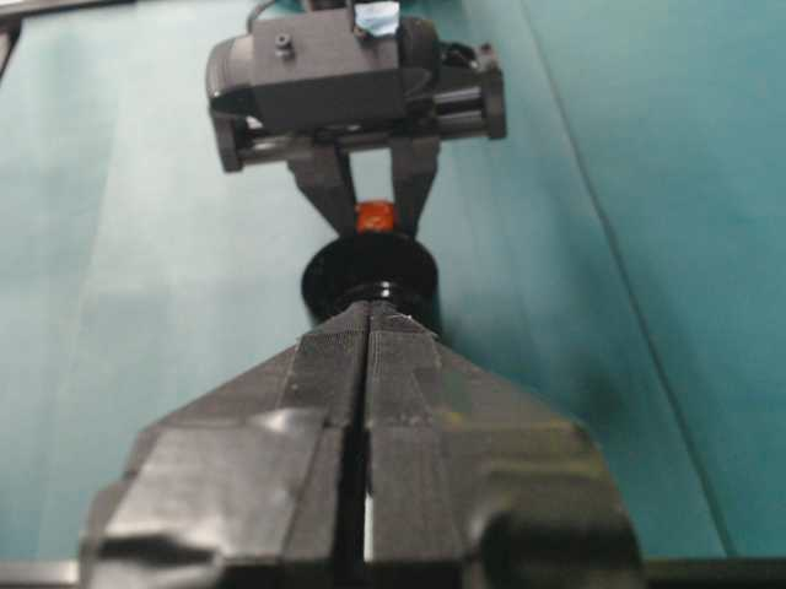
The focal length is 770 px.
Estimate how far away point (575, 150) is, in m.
0.56
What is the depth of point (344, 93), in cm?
33.2
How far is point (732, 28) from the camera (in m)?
0.65
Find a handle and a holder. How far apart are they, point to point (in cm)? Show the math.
Handle: at (375, 217), depth ~ 42.5 cm
Holder: at (370, 275), depth ~ 43.4 cm
Offset across the image ~ 3.1 cm
Depth offset = 43.4 - 42.5 = 0.9 cm
Total distance = sqrt(offset across the image**2 + depth offset**2) = sqrt(3.1**2 + 0.9**2) = 3.2 cm
